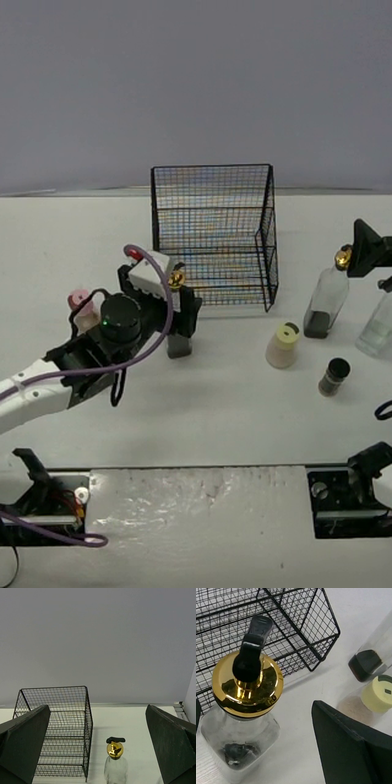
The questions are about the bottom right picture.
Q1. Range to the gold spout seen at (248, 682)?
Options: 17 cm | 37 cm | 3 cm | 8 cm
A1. 8 cm

